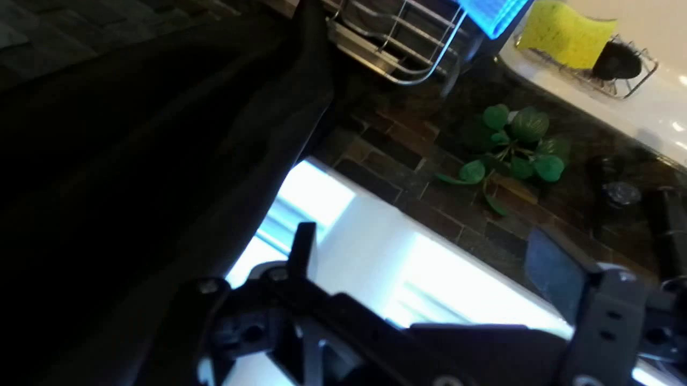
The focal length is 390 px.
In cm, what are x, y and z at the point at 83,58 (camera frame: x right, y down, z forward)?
(-34.2, -17.7, 51.4)

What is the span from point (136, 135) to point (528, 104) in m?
0.537

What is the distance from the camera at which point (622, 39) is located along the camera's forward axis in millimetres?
587

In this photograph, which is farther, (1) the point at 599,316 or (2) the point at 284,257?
(2) the point at 284,257

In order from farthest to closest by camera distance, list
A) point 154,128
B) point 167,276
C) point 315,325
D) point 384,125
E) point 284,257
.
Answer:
1. point 384,125
2. point 284,257
3. point 154,128
4. point 167,276
5. point 315,325

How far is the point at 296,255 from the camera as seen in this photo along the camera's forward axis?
0.129 m

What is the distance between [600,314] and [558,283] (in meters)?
0.048

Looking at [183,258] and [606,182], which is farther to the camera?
[606,182]

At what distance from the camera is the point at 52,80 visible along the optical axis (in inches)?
14.69

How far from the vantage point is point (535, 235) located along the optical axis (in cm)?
15.3

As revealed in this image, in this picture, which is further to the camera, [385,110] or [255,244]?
[385,110]

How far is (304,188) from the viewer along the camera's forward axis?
1.726ft

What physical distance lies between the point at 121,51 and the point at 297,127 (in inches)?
8.37

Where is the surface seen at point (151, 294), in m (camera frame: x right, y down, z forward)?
(-0.143, 0.073, 0.288)

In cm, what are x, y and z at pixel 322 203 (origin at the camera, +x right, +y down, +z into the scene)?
(-3.2, 1.2, 52.7)

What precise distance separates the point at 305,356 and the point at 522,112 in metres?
0.543

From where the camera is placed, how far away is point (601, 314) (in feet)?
0.297

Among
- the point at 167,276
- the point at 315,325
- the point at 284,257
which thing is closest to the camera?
the point at 315,325

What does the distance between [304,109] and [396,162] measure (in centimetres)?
19.9

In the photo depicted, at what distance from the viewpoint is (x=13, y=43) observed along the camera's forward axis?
0.488m

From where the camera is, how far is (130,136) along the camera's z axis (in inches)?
14.63

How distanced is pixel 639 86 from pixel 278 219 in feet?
2.010

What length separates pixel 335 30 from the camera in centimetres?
58.2
